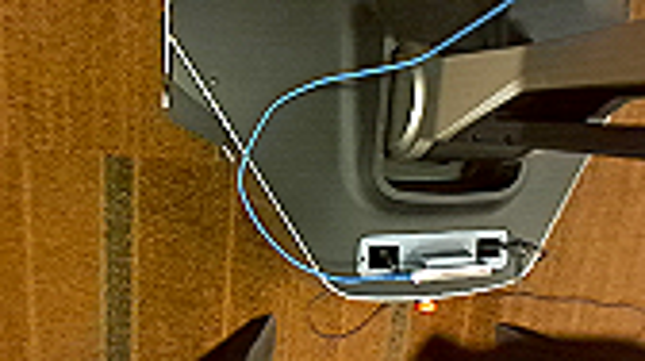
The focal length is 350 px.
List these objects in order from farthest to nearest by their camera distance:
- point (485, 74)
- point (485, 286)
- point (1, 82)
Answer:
1. point (1, 82)
2. point (485, 286)
3. point (485, 74)

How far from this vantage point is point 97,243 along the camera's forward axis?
662 mm

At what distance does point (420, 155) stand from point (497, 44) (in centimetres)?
22.7

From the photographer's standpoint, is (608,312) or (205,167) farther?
(608,312)

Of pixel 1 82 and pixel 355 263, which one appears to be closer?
pixel 355 263

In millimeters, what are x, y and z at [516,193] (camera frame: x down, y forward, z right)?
(19, 491, 274)

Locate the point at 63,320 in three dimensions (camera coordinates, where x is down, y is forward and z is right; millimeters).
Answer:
(273, 676, -503)

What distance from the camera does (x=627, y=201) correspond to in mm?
1026

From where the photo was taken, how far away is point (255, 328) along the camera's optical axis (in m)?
0.113

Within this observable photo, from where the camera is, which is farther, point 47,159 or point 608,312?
point 608,312

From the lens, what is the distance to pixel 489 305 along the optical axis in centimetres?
95.7

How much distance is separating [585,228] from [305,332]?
0.847 metres

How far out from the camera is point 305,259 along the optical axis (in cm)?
42.9

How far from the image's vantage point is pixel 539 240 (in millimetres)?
510

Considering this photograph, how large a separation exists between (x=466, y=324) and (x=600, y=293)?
47.7 cm

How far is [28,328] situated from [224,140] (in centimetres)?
60.9

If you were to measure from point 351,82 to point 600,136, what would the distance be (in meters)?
0.239

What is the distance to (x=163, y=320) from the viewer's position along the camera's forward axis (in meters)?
0.723

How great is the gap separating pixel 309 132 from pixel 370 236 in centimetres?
15.1

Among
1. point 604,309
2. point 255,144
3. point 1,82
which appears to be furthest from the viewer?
point 604,309

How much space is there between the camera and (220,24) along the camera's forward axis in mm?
371

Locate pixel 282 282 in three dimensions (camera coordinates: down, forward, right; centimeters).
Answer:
(22.5, 77.2, -8.9)

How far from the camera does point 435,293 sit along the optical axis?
477 millimetres
